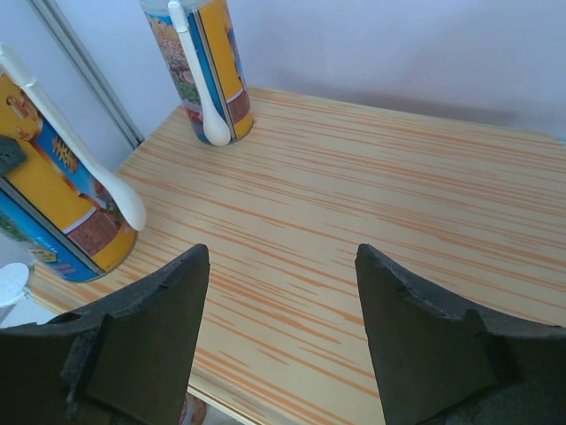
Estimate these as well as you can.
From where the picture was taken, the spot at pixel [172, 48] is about 27.2 cm away.
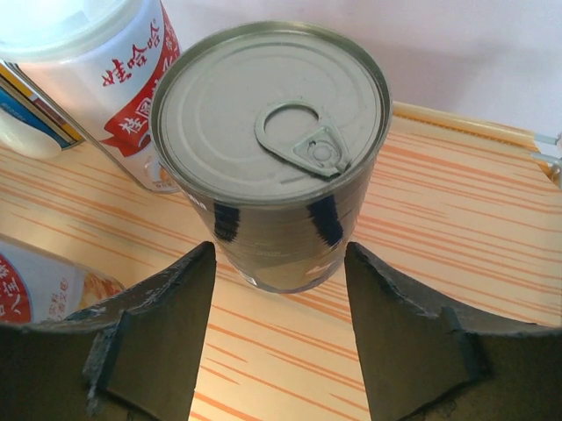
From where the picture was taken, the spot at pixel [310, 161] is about 9.8 cm away.
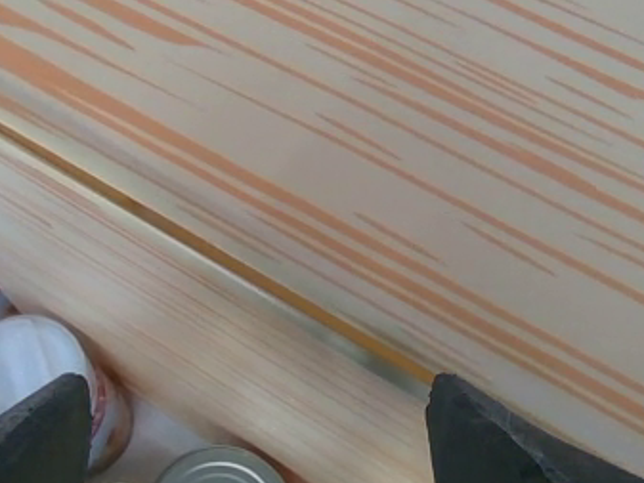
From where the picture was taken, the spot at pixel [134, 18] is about 20.3 cm away.
